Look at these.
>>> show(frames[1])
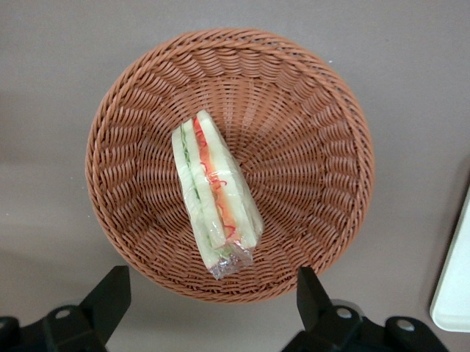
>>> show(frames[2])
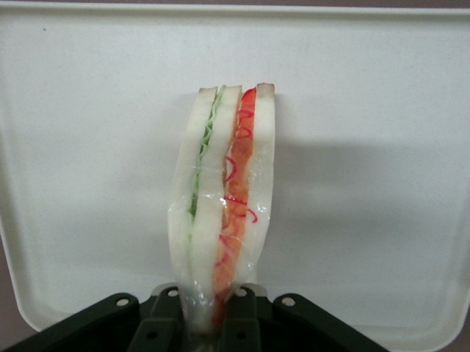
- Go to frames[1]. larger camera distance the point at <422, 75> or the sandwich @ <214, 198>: the point at <422, 75>
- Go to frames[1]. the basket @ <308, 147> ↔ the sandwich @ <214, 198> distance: 13.4 cm
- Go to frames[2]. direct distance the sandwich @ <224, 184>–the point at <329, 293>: 16.5 cm
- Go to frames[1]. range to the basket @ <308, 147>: 31.8 cm
